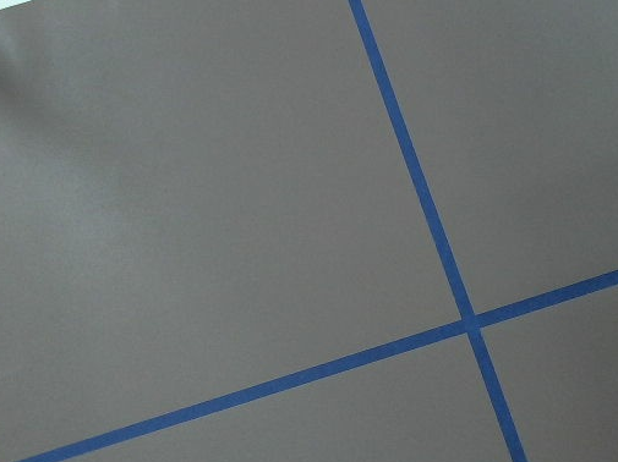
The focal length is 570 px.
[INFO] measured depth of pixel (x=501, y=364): 0.41 meters
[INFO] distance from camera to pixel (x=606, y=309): 0.40 meters
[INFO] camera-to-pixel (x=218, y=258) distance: 0.47 meters
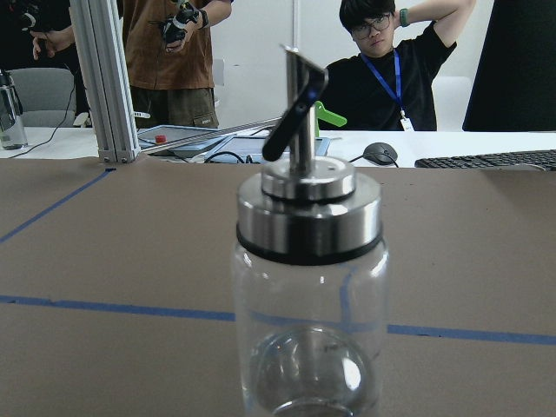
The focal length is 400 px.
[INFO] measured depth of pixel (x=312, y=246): 0.12 meters
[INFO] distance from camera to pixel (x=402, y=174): 0.64 meters
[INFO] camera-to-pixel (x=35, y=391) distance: 0.27 meters
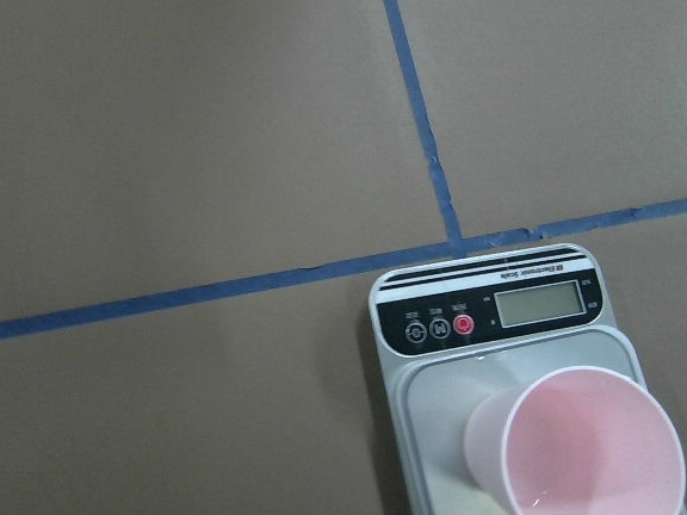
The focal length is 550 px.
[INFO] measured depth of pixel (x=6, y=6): 0.36 meters
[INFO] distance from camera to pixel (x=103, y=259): 0.34 meters
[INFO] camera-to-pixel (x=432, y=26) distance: 0.39 meters
